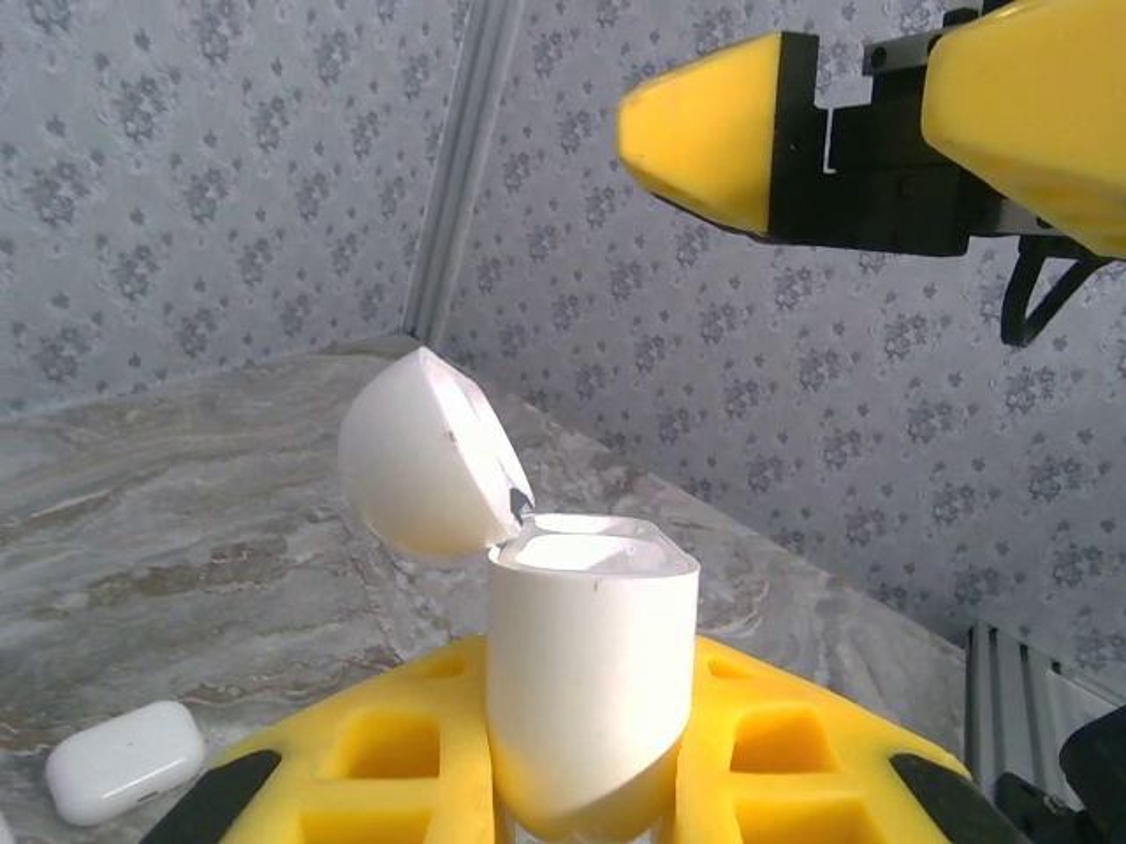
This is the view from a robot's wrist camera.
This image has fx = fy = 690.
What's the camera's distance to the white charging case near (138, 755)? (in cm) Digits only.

31.4

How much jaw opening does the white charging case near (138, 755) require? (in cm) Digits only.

4.1

